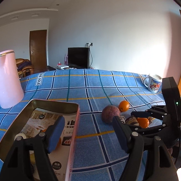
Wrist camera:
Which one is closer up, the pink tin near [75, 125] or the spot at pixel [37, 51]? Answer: pink tin near [75, 125]
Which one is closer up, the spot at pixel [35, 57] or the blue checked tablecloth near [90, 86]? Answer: blue checked tablecloth near [90, 86]
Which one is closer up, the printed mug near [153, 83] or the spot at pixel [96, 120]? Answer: spot at pixel [96, 120]
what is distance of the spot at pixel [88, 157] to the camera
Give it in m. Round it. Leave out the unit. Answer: 0.13
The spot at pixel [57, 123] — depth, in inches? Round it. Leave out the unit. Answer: 4
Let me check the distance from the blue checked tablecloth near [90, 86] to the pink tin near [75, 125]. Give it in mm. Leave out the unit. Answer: 261
